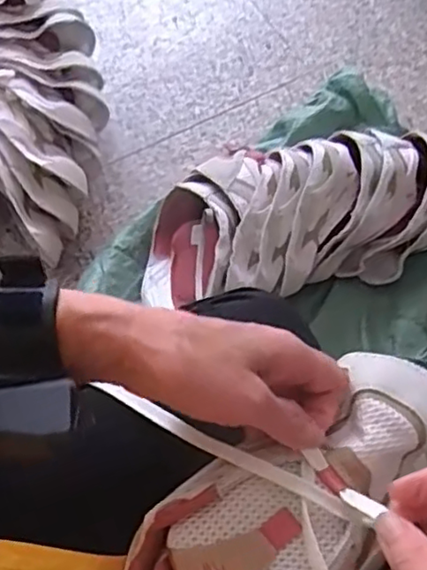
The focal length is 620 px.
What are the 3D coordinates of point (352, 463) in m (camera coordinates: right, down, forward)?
(0.073, 0.094, 0.320)

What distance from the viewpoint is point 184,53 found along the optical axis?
970mm

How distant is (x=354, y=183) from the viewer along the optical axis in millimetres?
765

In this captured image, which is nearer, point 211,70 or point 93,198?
point 93,198

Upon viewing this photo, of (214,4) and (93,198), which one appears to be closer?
(93,198)

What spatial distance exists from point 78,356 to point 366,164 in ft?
1.813

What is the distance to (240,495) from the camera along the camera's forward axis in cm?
31.3

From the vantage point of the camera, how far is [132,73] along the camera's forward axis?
0.949 metres

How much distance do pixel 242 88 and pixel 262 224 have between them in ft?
1.018

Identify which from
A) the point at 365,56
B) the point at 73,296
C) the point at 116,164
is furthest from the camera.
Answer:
the point at 365,56

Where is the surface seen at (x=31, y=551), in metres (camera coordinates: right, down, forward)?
(-0.101, 0.146, 0.324)

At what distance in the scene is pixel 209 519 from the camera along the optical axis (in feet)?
1.020

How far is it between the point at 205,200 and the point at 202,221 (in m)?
0.024

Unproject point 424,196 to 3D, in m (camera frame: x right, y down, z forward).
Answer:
(0.251, -0.101, 0.775)

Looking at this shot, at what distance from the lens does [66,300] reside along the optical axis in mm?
280

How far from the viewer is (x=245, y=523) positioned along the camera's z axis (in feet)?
1.012

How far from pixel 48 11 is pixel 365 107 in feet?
1.361

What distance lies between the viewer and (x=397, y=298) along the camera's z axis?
2.642ft

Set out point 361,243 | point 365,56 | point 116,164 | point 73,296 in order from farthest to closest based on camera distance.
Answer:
1. point 365,56
2. point 116,164
3. point 361,243
4. point 73,296

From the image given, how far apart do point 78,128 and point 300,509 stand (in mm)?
597

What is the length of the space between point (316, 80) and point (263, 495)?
0.768 m

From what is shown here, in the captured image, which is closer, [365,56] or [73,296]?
[73,296]

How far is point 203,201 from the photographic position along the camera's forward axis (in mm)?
746
